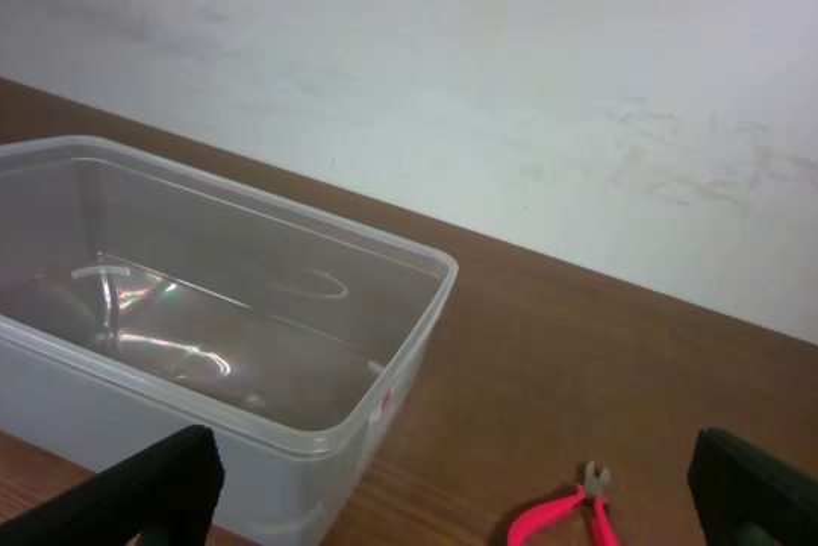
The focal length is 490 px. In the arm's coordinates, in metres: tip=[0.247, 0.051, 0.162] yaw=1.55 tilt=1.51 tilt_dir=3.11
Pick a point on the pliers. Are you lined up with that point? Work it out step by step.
Pliers: pixel (547, 513)
Spot straight below the gripper: below the image
Error right in the image: about 0.093 m
Error up in the image: about 0.119 m
Image right, in the arm's axes = (cos(yaw), sin(yaw)) = (cos(1.55), sin(1.55)) = (0.021, 1.000)
Image up, in the arm's axes = (-sin(yaw), cos(yaw)) = (-1.000, 0.021)
Move = error right * image right + error up * image up = 0.093 * (0.021, 1.000) + 0.119 * (-1.000, 0.021) = (-0.117, 0.095) m
Goal = tip + move = (0.247, 0.051) + (-0.117, 0.095) = (0.130, 0.146) m
Length of the move = sqrt((-0.117)^2 + 0.095^2) = 0.151 m
Lined up (within 0.02 m)? 0.151 >= 0.02, so no
